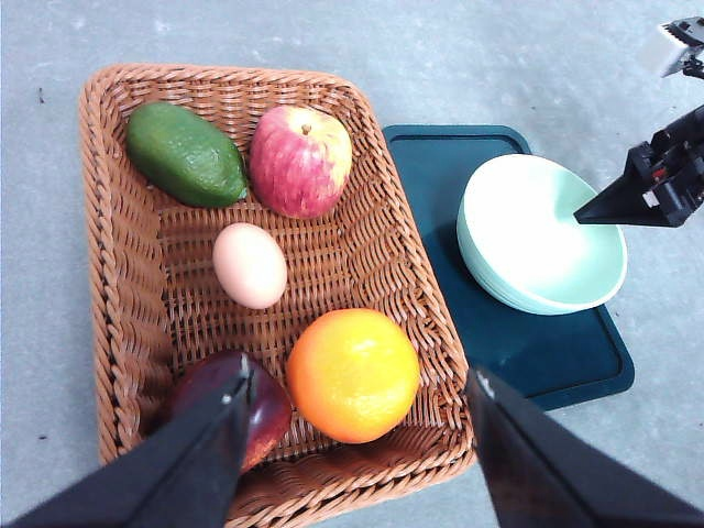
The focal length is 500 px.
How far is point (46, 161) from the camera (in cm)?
35.5
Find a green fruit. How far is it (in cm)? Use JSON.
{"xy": [182, 153], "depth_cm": 31.8}
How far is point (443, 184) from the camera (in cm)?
45.5
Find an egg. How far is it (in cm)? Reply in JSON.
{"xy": [248, 257], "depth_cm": 30.9}
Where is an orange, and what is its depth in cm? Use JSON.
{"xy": [353, 369], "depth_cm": 27.4}
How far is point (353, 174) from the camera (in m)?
0.383
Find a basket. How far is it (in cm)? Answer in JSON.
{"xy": [162, 312], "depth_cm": 31.1}
